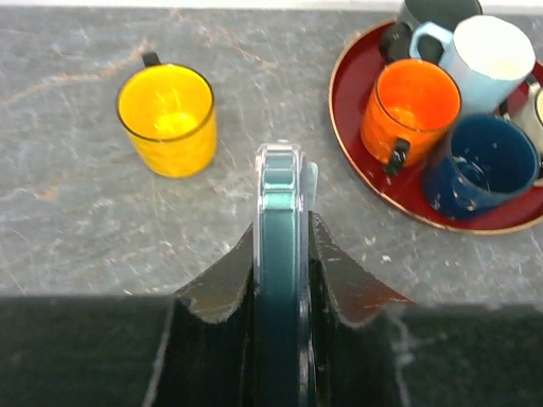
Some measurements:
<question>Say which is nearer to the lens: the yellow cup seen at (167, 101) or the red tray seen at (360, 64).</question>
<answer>the yellow cup</answer>
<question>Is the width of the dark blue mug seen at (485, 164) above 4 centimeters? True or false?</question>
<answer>true</answer>
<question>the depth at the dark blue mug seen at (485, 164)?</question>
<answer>44 centimeters</answer>
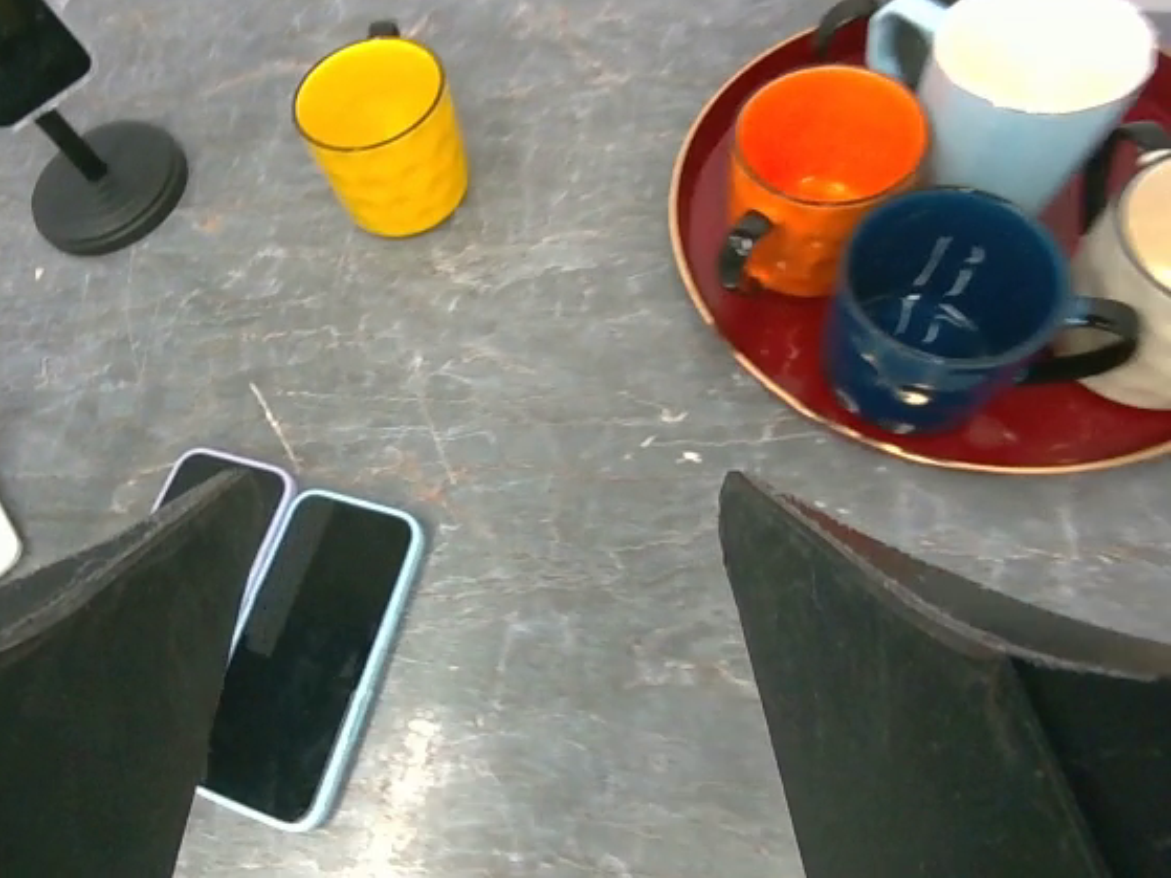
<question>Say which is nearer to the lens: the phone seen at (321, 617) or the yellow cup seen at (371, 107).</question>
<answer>the phone</answer>
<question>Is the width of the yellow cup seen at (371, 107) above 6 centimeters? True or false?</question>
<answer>true</answer>
